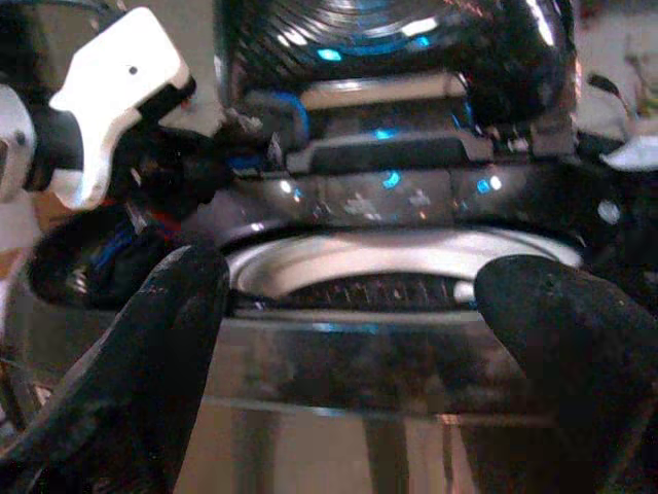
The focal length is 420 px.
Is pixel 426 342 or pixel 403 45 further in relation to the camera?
pixel 403 45

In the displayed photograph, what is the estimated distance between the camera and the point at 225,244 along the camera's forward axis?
565 mm

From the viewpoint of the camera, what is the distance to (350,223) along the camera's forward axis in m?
0.57

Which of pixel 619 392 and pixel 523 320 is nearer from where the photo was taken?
pixel 619 392

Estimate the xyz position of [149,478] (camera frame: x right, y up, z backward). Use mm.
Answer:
(-27, -35, -62)

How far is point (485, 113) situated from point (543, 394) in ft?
1.52

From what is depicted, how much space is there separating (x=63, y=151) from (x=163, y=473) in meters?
0.19

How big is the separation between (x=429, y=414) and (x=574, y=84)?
43.2 cm

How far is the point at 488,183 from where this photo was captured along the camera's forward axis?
0.51 m

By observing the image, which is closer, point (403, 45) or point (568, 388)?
point (568, 388)

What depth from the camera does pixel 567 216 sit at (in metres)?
0.45

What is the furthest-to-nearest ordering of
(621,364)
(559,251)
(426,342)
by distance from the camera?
(559,251), (426,342), (621,364)

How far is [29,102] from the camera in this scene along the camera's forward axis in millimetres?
186

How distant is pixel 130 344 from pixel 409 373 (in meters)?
0.14

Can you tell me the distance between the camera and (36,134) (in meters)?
0.19

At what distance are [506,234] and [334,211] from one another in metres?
0.22

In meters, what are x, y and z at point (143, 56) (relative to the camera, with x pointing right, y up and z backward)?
(-0.088, 0.088, -0.196)

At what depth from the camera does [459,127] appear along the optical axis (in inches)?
19.54

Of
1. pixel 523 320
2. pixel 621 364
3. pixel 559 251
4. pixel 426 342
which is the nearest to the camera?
pixel 621 364

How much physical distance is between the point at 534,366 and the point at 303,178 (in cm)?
49.3

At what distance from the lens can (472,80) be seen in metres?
0.48

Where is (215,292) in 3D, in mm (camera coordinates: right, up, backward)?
(-24, -11, -90)

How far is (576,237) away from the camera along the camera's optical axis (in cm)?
44.1
